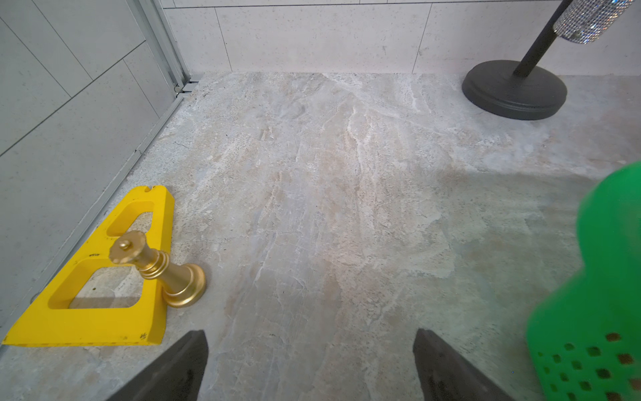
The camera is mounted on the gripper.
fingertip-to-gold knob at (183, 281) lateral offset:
8.8 cm left.
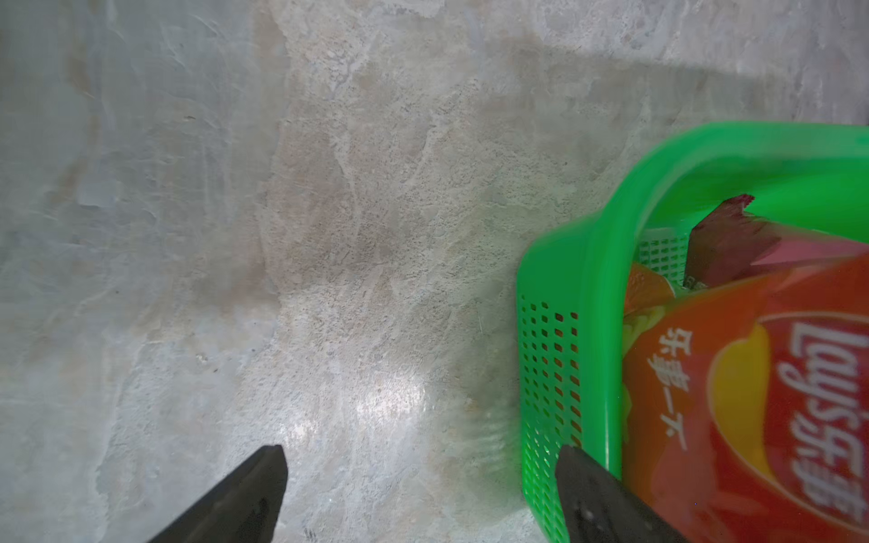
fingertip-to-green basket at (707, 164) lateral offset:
11.3 cm right.
